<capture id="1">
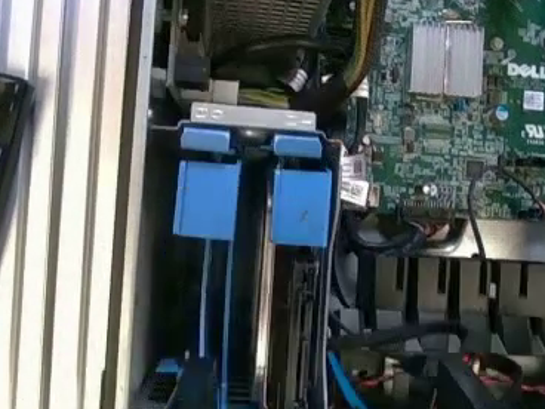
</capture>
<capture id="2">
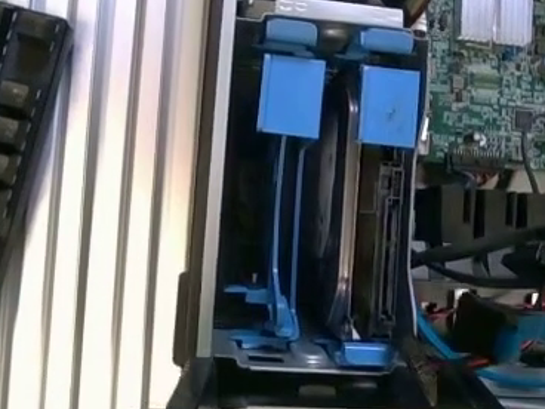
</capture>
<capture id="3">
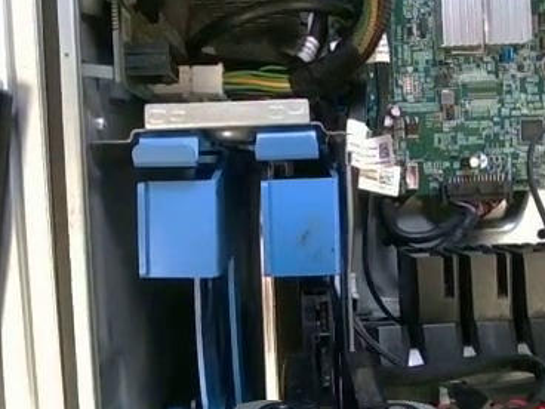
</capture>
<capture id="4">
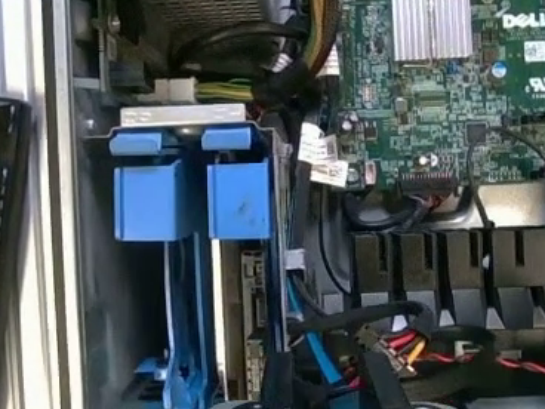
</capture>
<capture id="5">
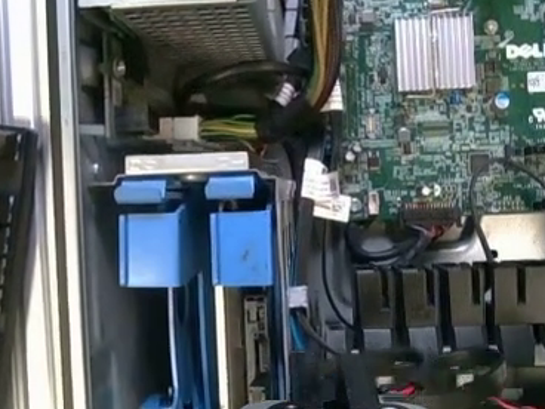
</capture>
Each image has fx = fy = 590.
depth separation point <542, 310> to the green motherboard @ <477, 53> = 73 mm
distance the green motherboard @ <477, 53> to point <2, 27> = 301 mm
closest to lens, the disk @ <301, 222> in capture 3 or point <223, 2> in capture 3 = the disk @ <301, 222> in capture 3
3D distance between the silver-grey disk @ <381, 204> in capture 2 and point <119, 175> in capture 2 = 194 mm
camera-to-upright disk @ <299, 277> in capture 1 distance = 215 mm
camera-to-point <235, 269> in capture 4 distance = 212 mm
